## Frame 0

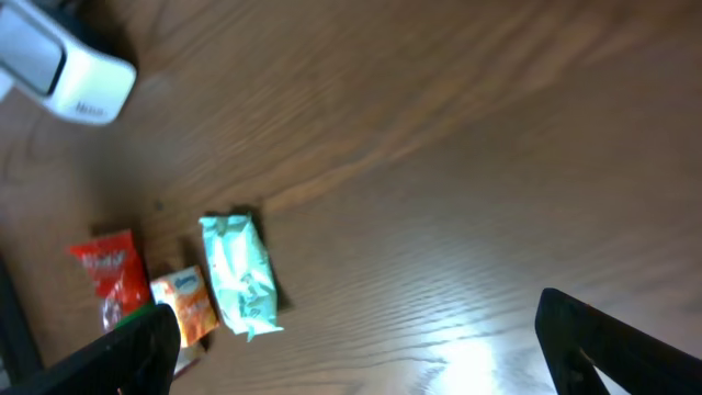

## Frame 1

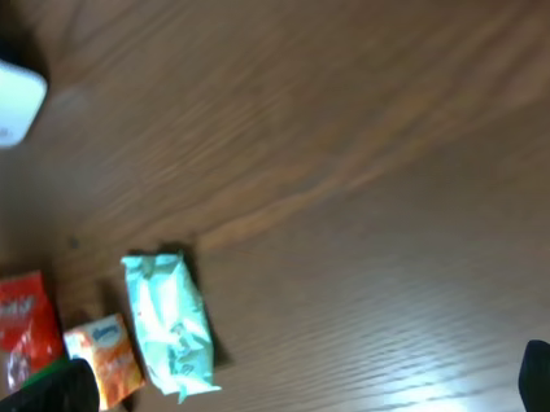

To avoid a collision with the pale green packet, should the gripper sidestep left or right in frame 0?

right

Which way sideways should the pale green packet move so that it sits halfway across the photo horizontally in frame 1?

right

